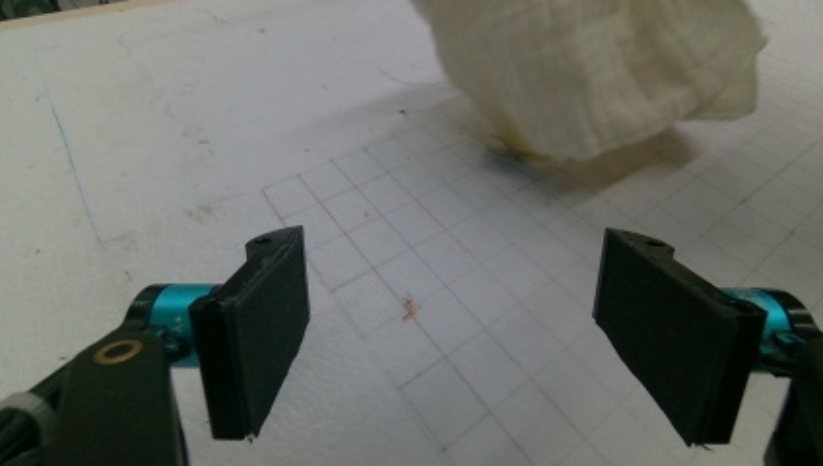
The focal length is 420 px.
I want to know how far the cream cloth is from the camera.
Approximately 0.174 m

